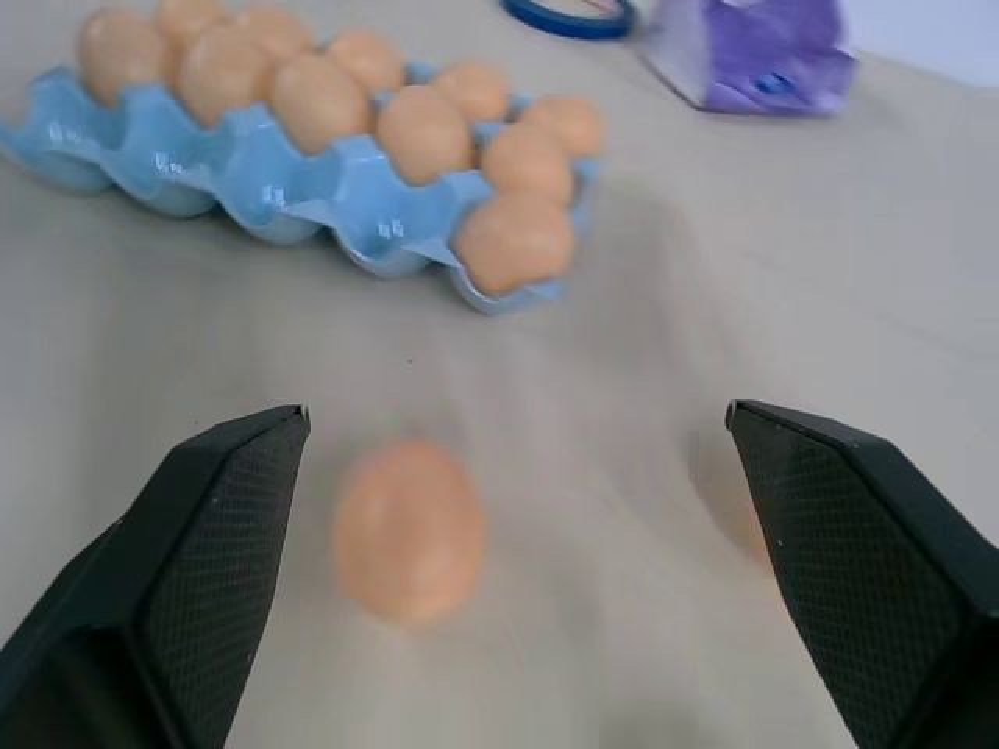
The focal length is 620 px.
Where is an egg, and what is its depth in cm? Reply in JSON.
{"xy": [425, 136], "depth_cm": 24.8}
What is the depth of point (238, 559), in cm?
7.3
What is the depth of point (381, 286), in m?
0.25
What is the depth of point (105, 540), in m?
0.06
